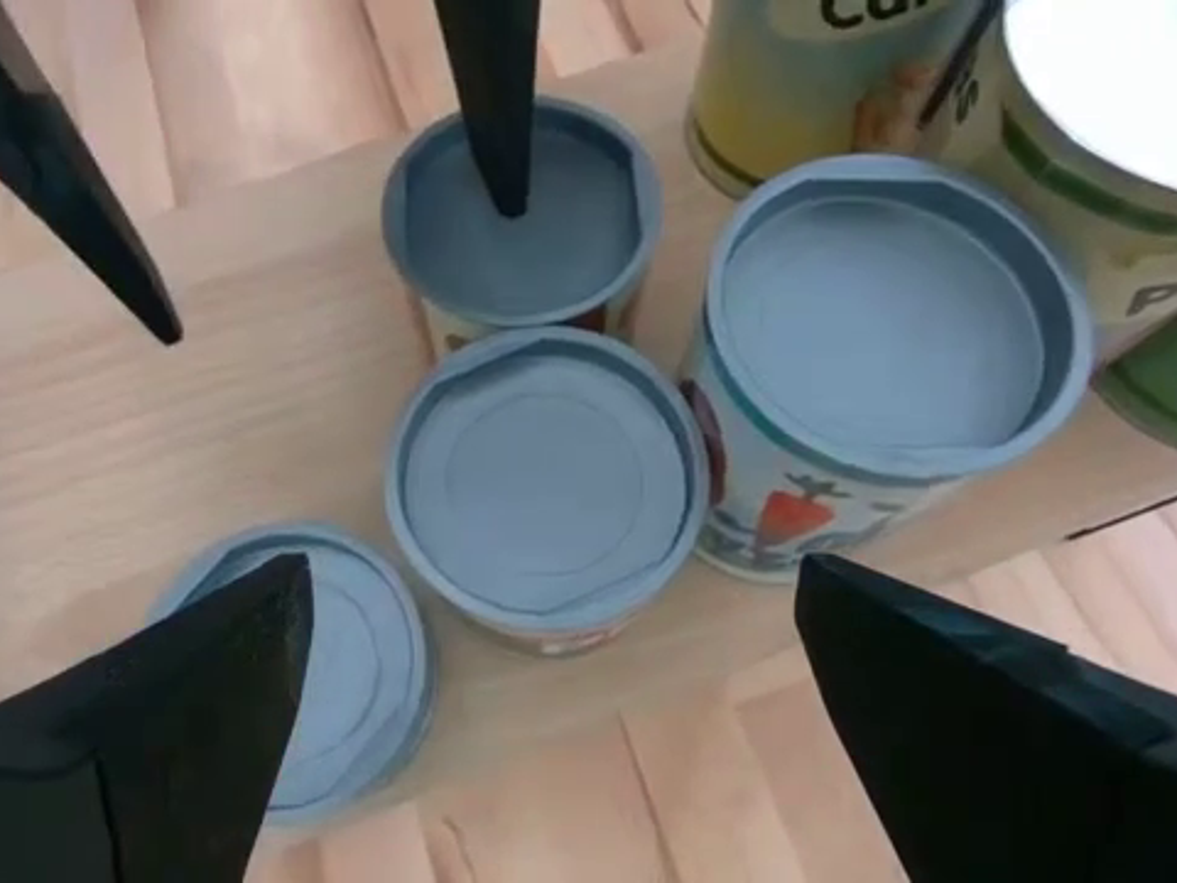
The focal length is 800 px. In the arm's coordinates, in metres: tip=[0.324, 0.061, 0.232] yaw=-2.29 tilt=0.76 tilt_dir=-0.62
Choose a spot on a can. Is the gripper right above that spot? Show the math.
Can: pixel (548, 494)
Going straight down, the gripper lands at: (569, 632)
Gap right in the image ≈ -0.004 m
Gap up in the image ≈ 0.029 m
Image right, in the arm's axes = (cos(yaw), sin(yaw)) = (cos(-2.29), sin(-2.29)) = (-0.659, -0.752)
Image up, in the arm's axes = (-sin(yaw), cos(yaw)) = (0.752, -0.659)
Move = gap right · image right + gap up · image up = -0.004 · (-0.659, -0.752) + 0.029 · (0.752, -0.659) = (0.024, -0.016) m
Target = tip + move = (0.324, 0.061) + (0.024, -0.016) = (0.348, 0.045) m
Distance to move = √(0.024² + (-0.016)²) = 0.029 m
Lined up (within 0.02 m)? 0.029 ≥ 0.02, so no
